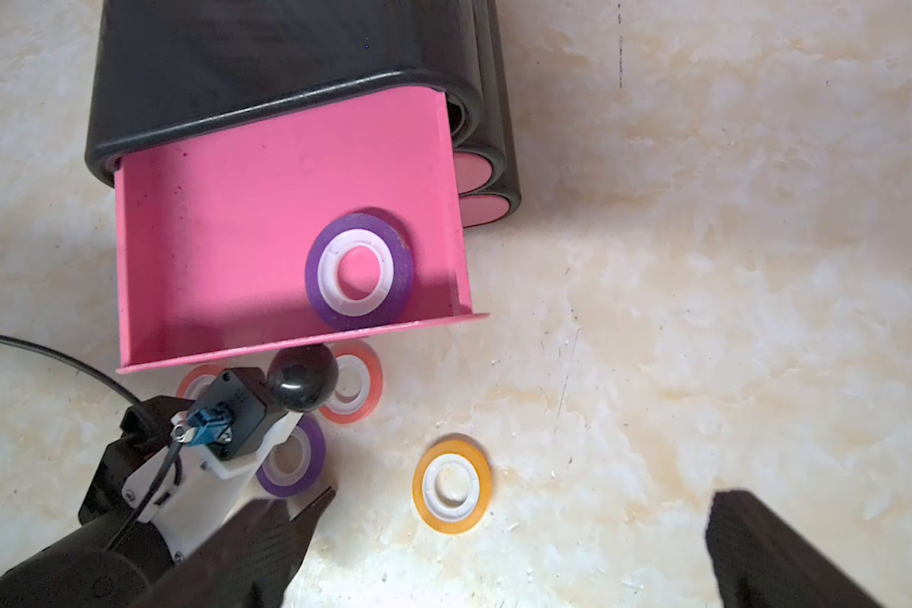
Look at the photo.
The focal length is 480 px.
The image puts the black knob at pixel (304, 371) at a depth of 218 mm.
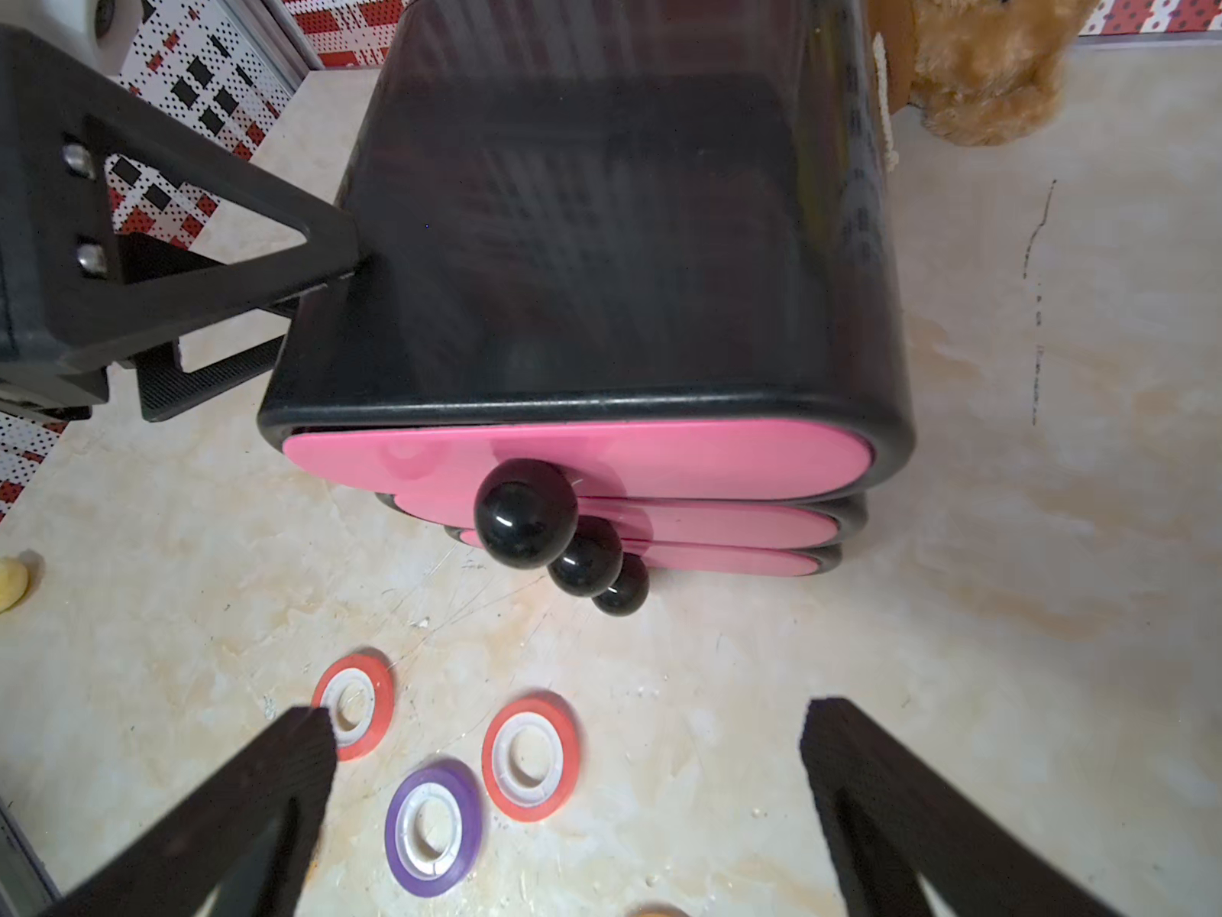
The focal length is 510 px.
The image puts the round black knob at pixel (523, 498) at a depth of 138 mm.
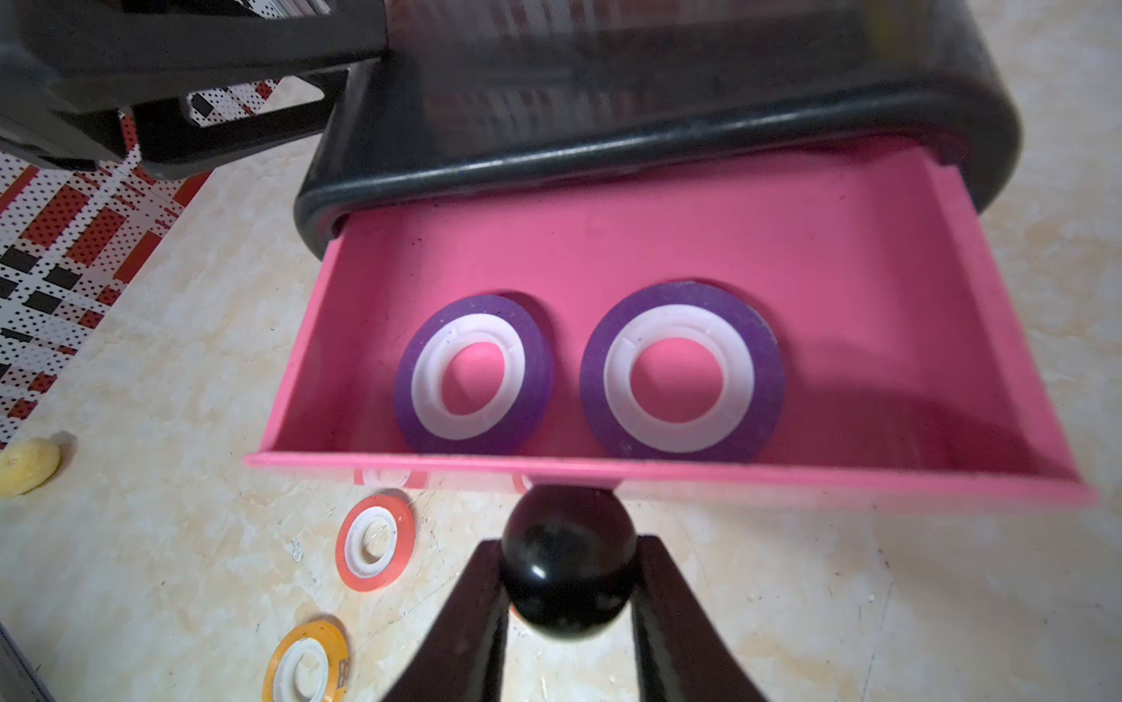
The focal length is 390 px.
The image puts the pink drawer at pixel (843, 237) at a depth of 112 mm.
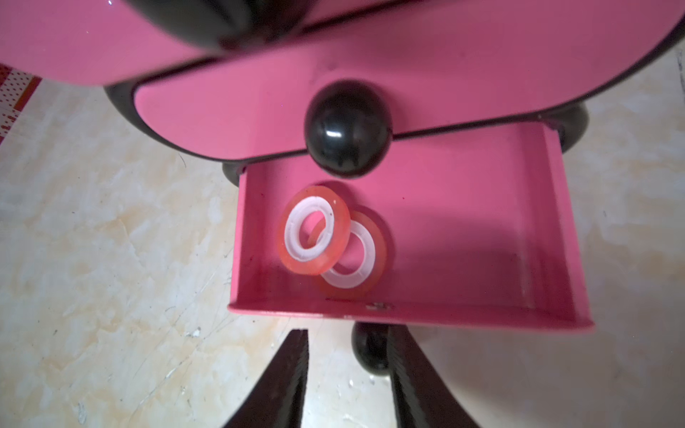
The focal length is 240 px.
The image puts the bottom drawer at pixel (465, 197) at a depth of 144 mm.
